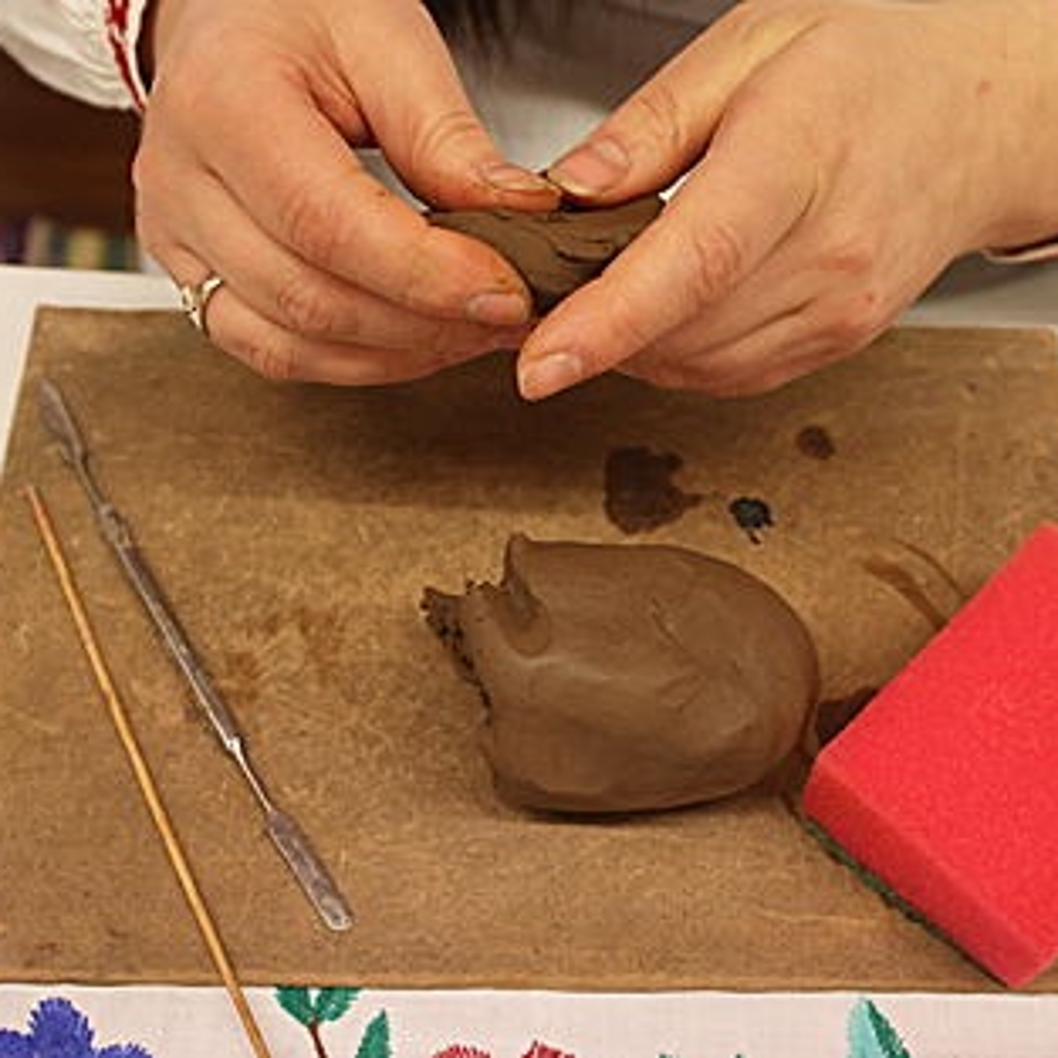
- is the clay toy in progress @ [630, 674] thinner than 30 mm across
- No.
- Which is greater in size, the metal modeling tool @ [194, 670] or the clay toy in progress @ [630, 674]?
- The metal modeling tool.
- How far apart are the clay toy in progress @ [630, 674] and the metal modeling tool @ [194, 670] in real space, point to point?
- 112 mm.
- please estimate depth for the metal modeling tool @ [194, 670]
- 459 mm.
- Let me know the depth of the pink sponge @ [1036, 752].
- 429 mm.
